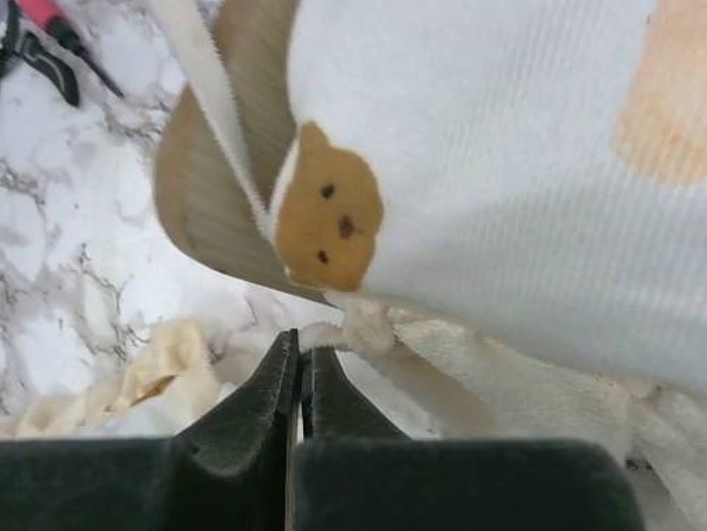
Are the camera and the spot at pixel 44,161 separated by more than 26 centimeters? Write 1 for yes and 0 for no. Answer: 1
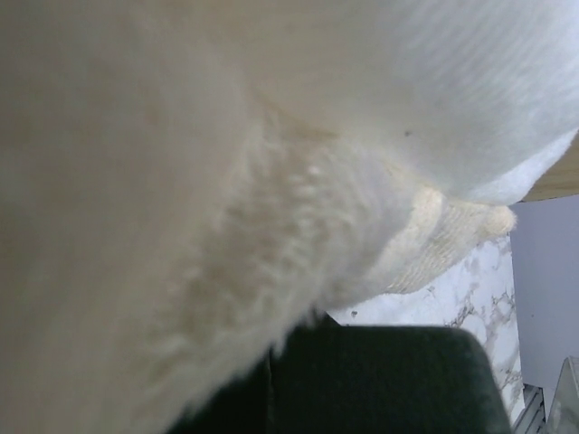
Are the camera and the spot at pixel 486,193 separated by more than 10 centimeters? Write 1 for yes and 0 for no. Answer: 0
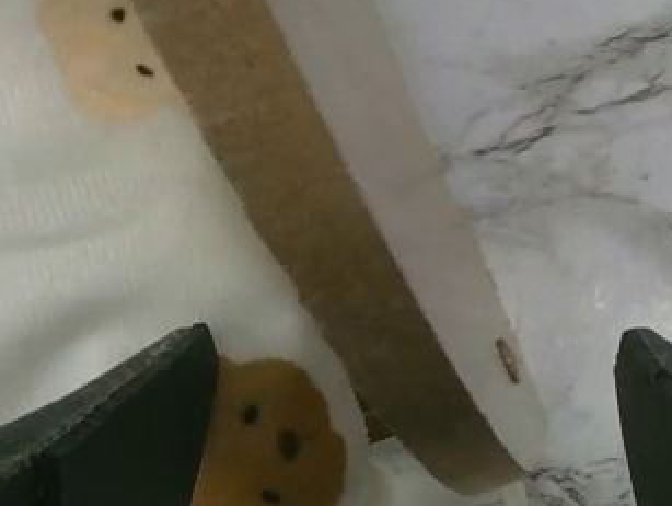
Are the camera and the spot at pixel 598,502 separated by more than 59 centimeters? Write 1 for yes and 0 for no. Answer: 0
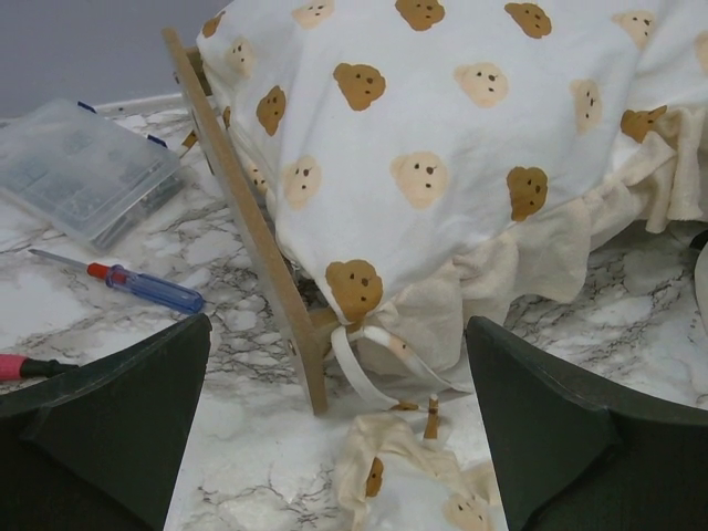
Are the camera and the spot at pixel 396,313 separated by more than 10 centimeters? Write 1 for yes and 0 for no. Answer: 1
